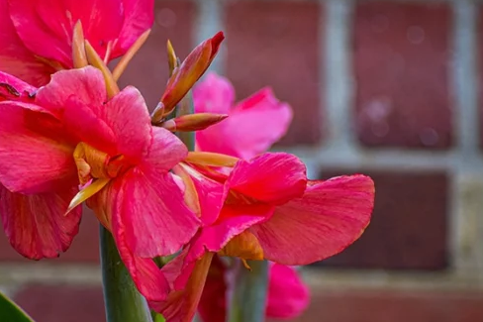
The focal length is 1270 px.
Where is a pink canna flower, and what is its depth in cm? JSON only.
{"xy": [92, 167], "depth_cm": 55.6}
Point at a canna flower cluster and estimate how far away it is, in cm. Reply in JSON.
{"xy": [122, 142], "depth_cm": 54.7}
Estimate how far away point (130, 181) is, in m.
0.555
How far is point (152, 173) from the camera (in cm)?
54.9
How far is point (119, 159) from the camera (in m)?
0.556
